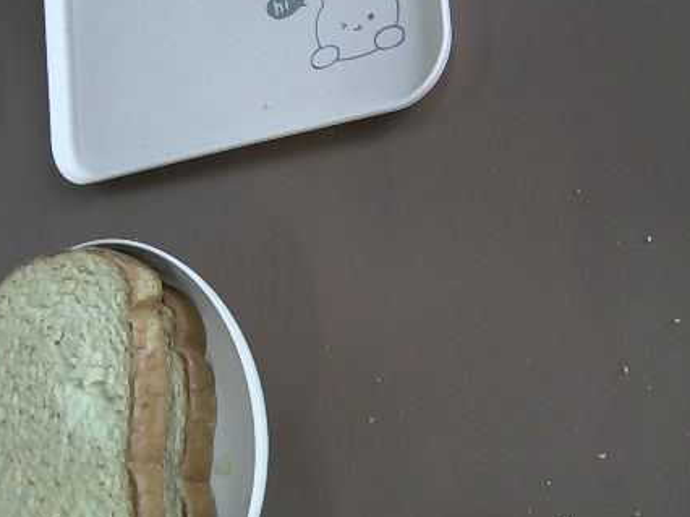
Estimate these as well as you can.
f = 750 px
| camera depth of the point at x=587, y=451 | 34.1 cm |
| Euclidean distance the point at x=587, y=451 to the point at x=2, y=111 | 49.4 cm |
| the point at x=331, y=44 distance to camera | 41.9 cm |
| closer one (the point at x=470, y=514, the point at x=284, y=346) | The point at x=470, y=514 |
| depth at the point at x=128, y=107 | 50.6 cm |
